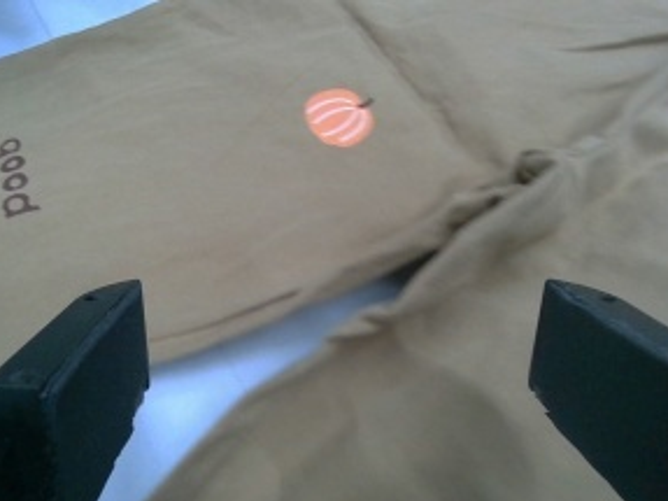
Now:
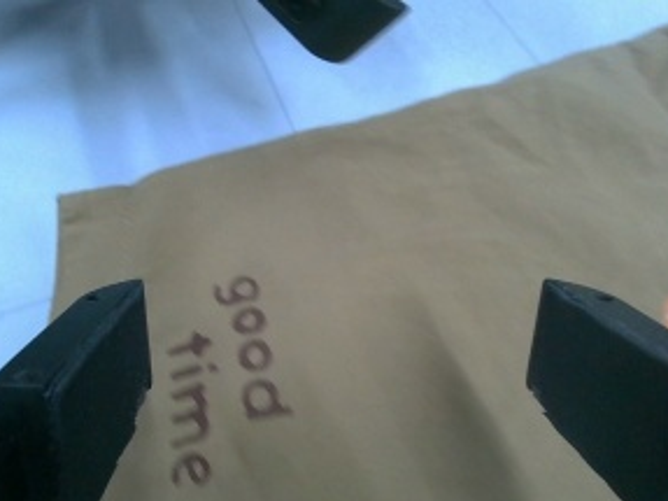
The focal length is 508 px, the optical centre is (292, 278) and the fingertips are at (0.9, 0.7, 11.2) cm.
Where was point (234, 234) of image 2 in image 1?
[2, 113]
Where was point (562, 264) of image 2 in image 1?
[241, 93]
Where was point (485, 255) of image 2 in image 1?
[188, 96]
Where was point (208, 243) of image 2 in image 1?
out of view
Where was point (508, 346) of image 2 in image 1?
[199, 147]
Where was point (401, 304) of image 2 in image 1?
[125, 135]
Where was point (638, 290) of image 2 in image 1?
[289, 100]
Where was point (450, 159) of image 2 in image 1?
[167, 42]
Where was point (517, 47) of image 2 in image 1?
out of view
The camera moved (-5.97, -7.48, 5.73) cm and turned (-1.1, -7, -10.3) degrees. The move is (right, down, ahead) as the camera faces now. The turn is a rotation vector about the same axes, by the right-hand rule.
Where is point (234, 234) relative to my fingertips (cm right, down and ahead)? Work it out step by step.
Same point in image 1: (2, 113)
Lens distortion: small
With the camera's turn undone = (2, 113) rotated by (1.1, 7, 10.3) degrees = (110, 70)
Parallax in y = 70 - 234 = -164 px
Pixels from centre = 70 - 278 = -208 px
Depth = (focal length × move down - pixels from centre × move ahead) / parallax = (508 × (-7.48) - (-208) × 5.73) / (-164) = (-3799.84 - (-1191.84)) / (-164) = -2608 / (-164) = 15.9 cm
Right of the camera = (x - centre x) × depth / focal length = (234 - 292) × 15.9 / 508 = -1.8 cm
Down from the camera = (y - centre y) × depth / focal length = (234 - 278) × 15.9 / 508 = -1.4 cm
From the fingertips = (right, down, depth) - fingertips = (-1.8, -1.4, 15.9) - (0.9, 0.7, 11.2) = (-2.7, -2.1, 4.7) cm
Between the fingers? no
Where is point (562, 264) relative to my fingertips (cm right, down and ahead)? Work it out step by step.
Same point in image 1: (241, 93)
Lens distortion: small
With the camera's turn undone = (241, 93) rotated by (1.1, 7, 10.3) degrees = (338, 81)
Parallax in x = 338 - 562 = -224 px
Pixels from centre = 338 - 292 = 46 px
Depth = (focal length × move right - pixels from centre × move ahead) / parallax = (508 × (-5.97) - 46 × 5.73) / (-224) = (-3032.76 - 263.58) / (-224) = -3296.34 / (-224) = 14.7 cm
Right of the camera = (x - centre x) × depth / focal length = (562 - 292) × 14.7 / 508 = 7.8 cm
Down from the camera = (y - centre y) × depth / focal length = (264 - 278) × 14.7 / 508 = -0.4 cm
From the fingertips = (right, down, depth) - fingertips = (7.8, -0.4, 14.7) - (0.9, 0.7, 11.2) = (6.9, -1.1, 3.5) cm
Between the fingers? no
